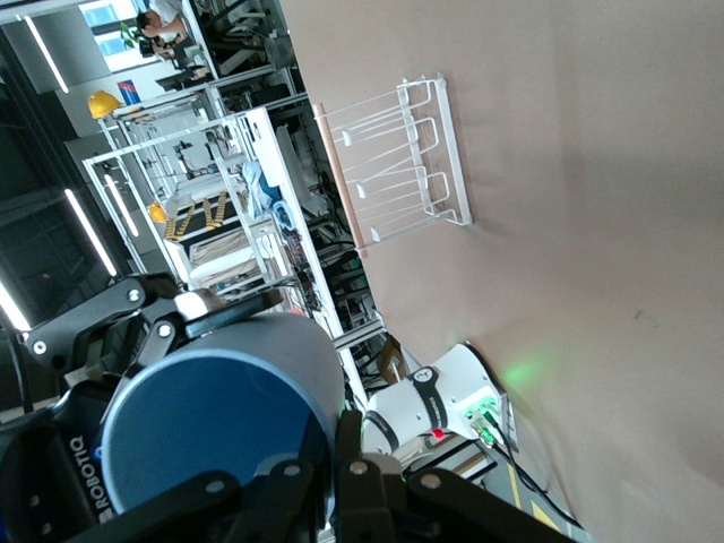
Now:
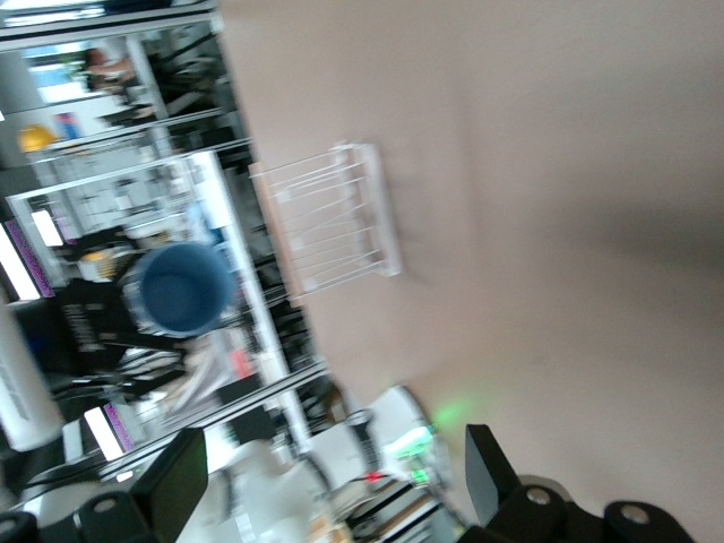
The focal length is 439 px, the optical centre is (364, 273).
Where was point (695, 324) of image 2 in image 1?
out of view
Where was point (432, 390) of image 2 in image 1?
[503, 348]
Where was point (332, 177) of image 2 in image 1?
[398, 117]
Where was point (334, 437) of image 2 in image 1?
[400, 393]
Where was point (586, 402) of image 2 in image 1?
[700, 363]
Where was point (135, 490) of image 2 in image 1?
on the gripper
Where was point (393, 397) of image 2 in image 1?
[458, 355]
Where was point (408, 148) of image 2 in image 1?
[487, 78]
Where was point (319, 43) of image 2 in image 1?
out of view
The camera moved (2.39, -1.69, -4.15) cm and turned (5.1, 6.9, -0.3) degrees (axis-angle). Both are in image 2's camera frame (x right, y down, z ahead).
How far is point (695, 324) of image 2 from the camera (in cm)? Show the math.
Same point in image 1: out of view, so can't triangulate
Estimated depth ≈ 34.9 cm
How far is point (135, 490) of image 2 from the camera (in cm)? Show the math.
Same point in image 1: it moves with the camera, so can't triangulate
Estimated depth ≈ 11.5 cm
